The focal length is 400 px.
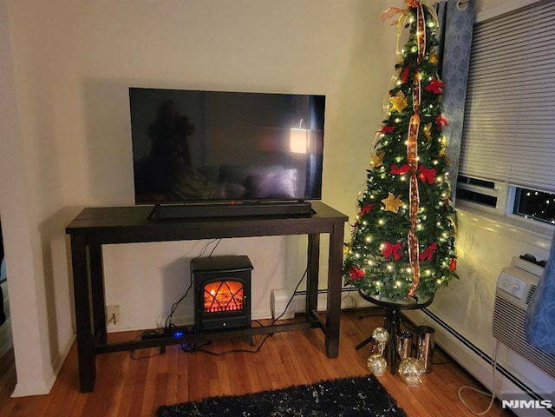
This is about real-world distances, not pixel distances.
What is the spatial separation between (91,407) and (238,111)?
1720mm

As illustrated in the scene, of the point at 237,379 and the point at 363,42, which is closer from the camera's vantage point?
the point at 237,379

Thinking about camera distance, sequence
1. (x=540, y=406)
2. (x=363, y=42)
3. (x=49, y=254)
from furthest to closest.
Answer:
(x=363, y=42) > (x=49, y=254) > (x=540, y=406)

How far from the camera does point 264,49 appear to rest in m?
2.59

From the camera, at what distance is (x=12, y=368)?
2.28 meters

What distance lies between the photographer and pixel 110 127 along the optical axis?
97.1 inches

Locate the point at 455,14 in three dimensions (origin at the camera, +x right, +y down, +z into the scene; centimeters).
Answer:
(101, -109, 224)

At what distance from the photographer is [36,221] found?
6.60ft

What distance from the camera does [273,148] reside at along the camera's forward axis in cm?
232

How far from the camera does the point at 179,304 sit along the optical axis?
9.07 ft

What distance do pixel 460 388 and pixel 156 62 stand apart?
2.61 metres

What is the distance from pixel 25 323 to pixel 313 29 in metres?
2.42

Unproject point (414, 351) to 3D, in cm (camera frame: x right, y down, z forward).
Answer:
(87, 90, 250)

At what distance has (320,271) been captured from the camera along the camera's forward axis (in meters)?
3.00

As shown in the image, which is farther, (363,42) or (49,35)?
(363,42)

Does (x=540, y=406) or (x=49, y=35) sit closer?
(x=540, y=406)

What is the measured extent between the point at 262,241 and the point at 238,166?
733 mm

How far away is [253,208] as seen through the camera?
2248mm

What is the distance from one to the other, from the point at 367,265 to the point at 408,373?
626 millimetres

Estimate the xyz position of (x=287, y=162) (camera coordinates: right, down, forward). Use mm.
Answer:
(59, -275, 2355)

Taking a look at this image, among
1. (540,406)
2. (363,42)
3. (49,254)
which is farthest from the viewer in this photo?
(363,42)

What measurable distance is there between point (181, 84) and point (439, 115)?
5.11ft

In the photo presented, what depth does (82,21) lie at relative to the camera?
233 cm
